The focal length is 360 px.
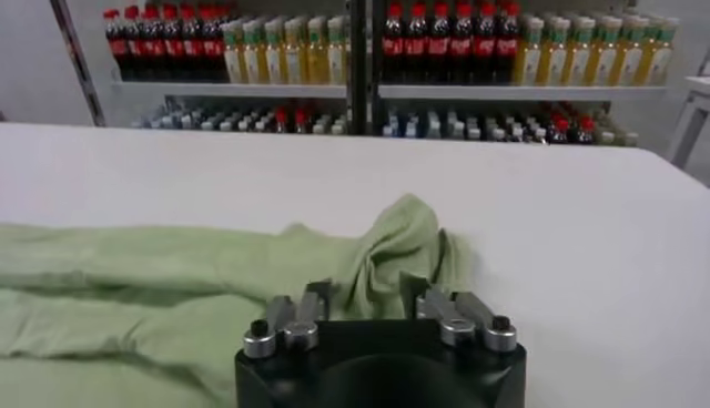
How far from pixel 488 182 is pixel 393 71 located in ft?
2.88

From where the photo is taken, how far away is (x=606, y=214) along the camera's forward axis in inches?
14.51

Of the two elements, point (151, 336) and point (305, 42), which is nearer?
point (151, 336)

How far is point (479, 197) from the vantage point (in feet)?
1.31

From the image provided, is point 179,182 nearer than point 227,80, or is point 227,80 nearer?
point 179,182

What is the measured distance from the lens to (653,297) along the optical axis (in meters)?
0.27

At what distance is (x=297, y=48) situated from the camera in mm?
1210

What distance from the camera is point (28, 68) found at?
77.08 inches

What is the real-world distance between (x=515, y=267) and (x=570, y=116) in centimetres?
120.4

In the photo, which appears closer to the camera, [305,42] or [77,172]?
[77,172]

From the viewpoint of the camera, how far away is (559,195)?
15.82 inches

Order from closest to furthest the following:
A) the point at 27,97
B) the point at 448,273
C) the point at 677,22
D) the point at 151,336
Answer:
the point at 151,336
the point at 448,273
the point at 677,22
the point at 27,97

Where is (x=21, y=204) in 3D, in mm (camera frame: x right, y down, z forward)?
(-385, -1, 411)

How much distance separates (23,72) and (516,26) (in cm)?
248.0

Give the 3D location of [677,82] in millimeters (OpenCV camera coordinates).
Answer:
(942, -364, 1067)

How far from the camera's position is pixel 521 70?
3.755 ft

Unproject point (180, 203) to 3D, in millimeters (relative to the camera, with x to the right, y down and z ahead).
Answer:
(-199, -2, 403)

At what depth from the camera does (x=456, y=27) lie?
1128 millimetres

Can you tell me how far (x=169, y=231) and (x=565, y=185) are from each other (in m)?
0.43

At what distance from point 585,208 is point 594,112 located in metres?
1.21

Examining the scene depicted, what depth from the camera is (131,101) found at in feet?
4.74

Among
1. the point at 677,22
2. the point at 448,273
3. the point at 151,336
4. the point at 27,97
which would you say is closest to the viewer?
the point at 151,336

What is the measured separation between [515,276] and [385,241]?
0.11 meters
